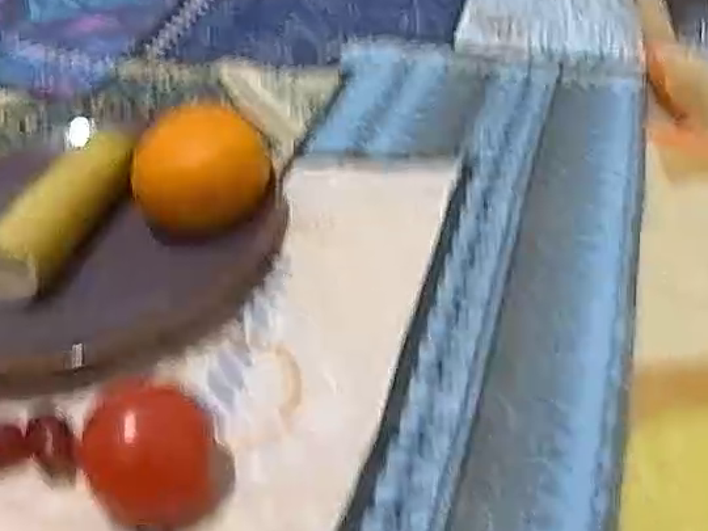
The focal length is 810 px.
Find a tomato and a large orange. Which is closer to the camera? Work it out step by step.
Tomato: pixel (148, 447), depth ≈ 24.3 cm
Large orange: pixel (199, 163), depth ≈ 33.0 cm
Depths: 24.3 < 33.0
Answer: tomato
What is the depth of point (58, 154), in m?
0.393
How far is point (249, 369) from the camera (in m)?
0.309
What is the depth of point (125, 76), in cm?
48.9
